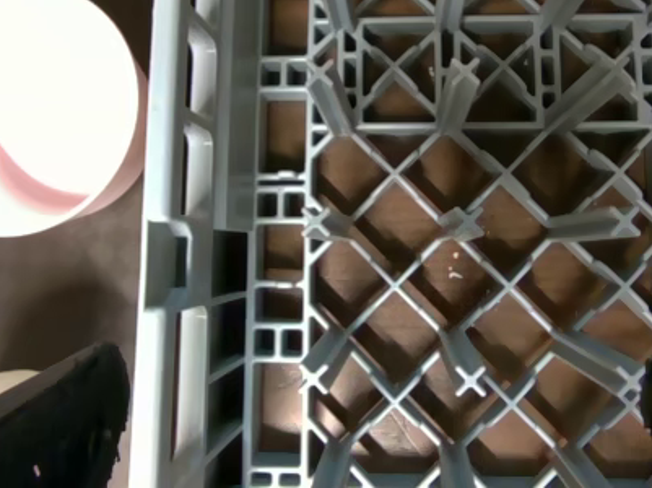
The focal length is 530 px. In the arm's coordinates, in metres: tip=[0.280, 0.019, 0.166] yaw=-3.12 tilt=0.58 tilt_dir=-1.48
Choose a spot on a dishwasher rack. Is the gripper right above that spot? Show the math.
Dishwasher rack: at (205, 230)
Spot straight below the gripper: (396, 311)
Offset right in the image: about -0.076 m
Offset up in the image: about 0.038 m
Image right, in the arm's axes = (cos(yaw), sin(yaw)) = (cos(-3.12), sin(-3.12)) = (-1.000, -0.022)
Image up, in the arm's axes = (-sin(yaw), cos(yaw)) = (0.022, -1.000)
Move = offset right * image right + offset up * image up = -0.076 * (-1.000, -0.022) + 0.038 * (0.022, -1.000) = (0.077, -0.036) m
Goal = tip + move = (0.280, 0.019) + (0.077, -0.036) = (0.357, -0.017) m
Length of the move = sqrt(0.077^2 + (-0.036)^2) = 0.085 m
Lined up (within 0.02 m)? 0.085 >= 0.02, so no
